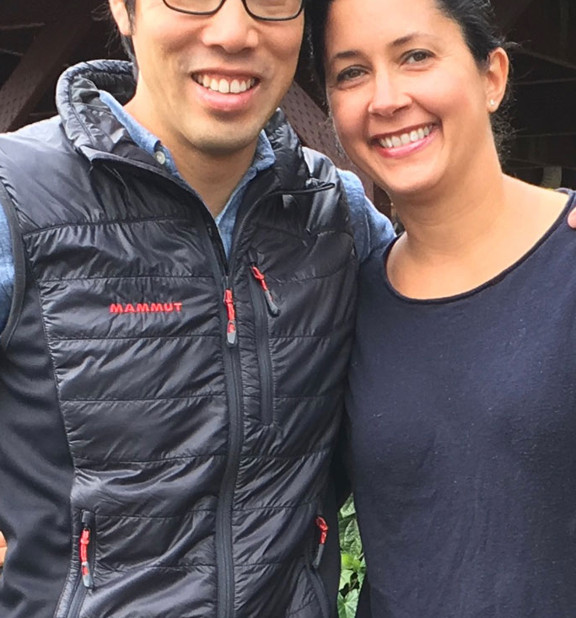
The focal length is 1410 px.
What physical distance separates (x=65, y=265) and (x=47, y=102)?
8870 mm

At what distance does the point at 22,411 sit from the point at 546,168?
1047cm

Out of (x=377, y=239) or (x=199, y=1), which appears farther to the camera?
(x=377, y=239)

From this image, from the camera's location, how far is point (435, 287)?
1831 mm

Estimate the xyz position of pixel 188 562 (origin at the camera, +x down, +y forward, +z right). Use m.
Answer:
(0.30, 1.67, -0.12)

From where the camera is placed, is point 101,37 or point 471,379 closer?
point 471,379

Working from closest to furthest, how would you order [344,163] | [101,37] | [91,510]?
[91,510], [344,163], [101,37]

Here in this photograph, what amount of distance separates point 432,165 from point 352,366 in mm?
283

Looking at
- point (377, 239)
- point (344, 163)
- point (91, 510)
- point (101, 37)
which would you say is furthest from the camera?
point (101, 37)

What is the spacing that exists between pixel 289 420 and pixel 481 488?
26 cm

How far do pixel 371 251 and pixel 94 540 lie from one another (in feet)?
2.10

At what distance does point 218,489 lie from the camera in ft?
5.58

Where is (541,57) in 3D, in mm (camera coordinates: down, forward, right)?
(-1264, 7086, 1277)

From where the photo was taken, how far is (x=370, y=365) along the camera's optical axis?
6.01 feet

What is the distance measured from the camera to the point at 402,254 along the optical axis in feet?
6.38

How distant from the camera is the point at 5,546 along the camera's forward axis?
180 centimetres

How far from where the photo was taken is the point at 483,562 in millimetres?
1663

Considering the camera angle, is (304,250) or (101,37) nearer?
(304,250)

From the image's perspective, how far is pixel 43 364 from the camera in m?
1.65

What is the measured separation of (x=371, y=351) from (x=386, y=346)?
1.1 inches

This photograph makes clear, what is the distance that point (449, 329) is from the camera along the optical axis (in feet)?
5.76

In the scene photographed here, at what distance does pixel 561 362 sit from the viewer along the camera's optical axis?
163 cm

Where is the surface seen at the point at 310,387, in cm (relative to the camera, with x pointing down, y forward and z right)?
(10, 180, 3)
